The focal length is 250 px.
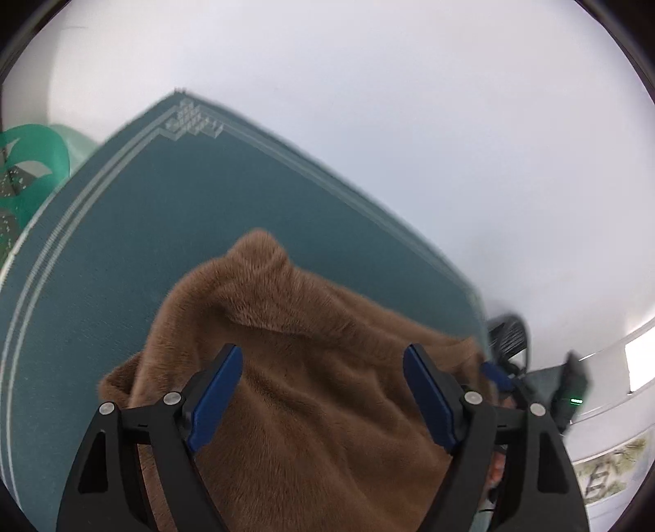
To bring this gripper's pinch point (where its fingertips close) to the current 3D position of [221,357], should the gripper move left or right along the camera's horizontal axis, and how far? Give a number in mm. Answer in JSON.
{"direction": "left", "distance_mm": 43}

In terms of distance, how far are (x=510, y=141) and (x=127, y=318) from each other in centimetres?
47.7

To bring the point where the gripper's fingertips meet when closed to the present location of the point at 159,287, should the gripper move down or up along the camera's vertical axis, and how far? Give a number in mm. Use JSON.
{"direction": "up", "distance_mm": 30}

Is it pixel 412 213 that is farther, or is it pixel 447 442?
pixel 412 213

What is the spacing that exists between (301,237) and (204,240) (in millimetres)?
100

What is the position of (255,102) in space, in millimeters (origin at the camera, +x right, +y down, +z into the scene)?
(-91, -231, 255)

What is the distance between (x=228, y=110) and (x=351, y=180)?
8.06 inches

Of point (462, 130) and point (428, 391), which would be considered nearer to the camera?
point (428, 391)

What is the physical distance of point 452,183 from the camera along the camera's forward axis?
334mm

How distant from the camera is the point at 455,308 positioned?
0.42 m

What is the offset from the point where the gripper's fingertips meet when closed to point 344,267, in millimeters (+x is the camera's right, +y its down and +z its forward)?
(19, -50, 140)

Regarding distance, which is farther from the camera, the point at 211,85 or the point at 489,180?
the point at 489,180

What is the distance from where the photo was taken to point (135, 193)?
151mm

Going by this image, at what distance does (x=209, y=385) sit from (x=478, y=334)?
21.16 inches

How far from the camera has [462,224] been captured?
393 mm

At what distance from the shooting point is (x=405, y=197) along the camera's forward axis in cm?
36.6

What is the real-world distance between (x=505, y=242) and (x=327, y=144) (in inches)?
15.43

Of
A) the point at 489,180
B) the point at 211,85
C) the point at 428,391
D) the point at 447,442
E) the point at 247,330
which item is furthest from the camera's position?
the point at 489,180

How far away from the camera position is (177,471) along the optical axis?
41mm

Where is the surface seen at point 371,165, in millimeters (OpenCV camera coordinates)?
(65, -165, 330)

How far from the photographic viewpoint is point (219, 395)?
0.08 meters

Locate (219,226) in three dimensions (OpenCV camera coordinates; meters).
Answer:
(-0.090, -0.046, 0.195)

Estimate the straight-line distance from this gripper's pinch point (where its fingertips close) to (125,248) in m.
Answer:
0.15

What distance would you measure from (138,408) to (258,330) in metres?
0.12

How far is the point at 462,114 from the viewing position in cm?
24.2

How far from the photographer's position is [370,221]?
0.34 metres

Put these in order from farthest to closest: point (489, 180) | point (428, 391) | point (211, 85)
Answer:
point (489, 180), point (211, 85), point (428, 391)
